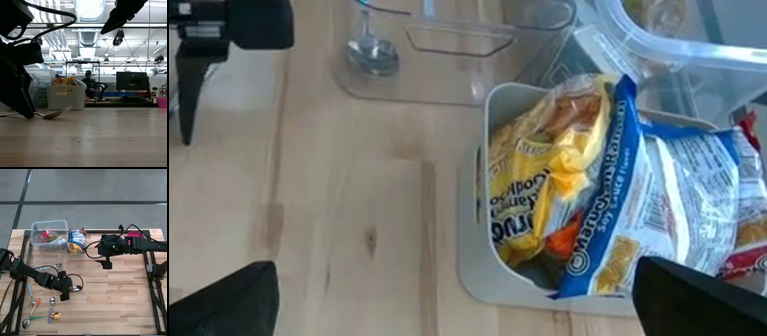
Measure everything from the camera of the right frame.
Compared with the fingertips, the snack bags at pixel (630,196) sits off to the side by 109 mm to the right.
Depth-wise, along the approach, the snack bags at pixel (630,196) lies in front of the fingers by 178 mm.
